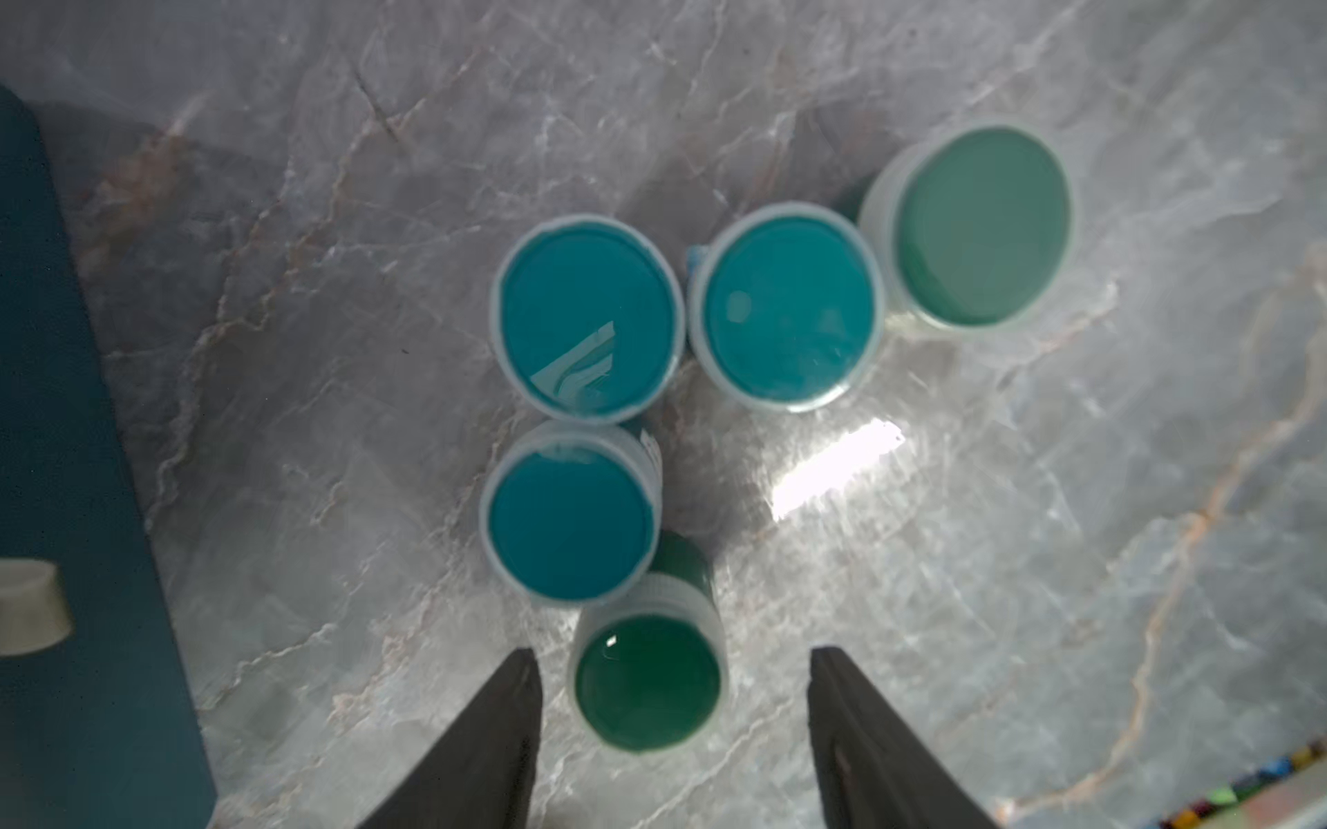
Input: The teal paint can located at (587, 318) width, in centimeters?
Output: 3.3 centimeters
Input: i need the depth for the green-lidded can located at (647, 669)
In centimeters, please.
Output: 9.2 centimeters
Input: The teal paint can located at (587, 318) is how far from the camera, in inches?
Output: 3.1 inches
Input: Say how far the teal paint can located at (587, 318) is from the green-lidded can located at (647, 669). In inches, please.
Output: 2.6 inches
